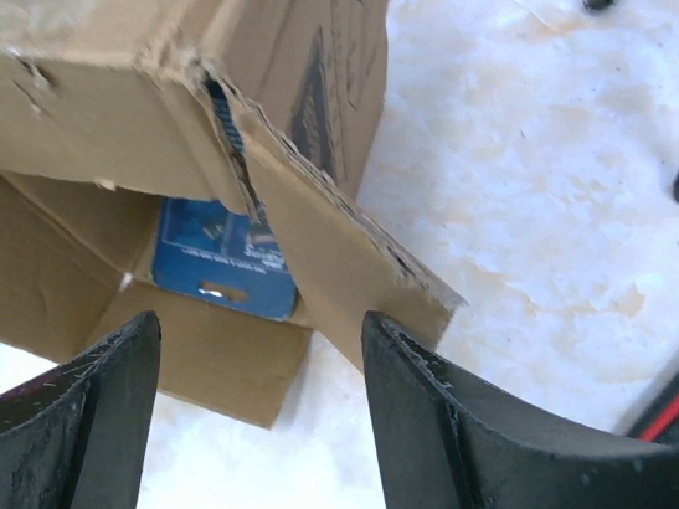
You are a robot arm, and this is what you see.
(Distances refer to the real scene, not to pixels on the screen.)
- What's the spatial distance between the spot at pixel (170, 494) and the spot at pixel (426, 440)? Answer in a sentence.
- The real-world distance between the spot at pixel (170, 494) and the spot at pixel (426, 440) is approximately 28.3 cm.
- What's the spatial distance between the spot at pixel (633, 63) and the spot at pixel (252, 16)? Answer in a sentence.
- The real-world distance between the spot at pixel (633, 63) and the spot at pixel (252, 16) is approximately 33.2 cm.
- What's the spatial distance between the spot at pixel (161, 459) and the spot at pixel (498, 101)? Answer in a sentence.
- The real-world distance between the spot at pixel (161, 459) and the spot at pixel (498, 101) is approximately 33.0 cm.
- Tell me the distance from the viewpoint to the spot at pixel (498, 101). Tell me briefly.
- The depth of the spot at pixel (498, 101) is 38.7 cm.
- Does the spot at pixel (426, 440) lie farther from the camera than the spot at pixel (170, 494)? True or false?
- False.
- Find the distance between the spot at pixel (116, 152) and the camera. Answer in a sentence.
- The spot at pixel (116, 152) appears at a camera distance of 16.9 cm.
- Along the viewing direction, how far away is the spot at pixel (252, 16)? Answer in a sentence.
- From the viewpoint of this photo, the spot at pixel (252, 16) is 14.3 cm away.
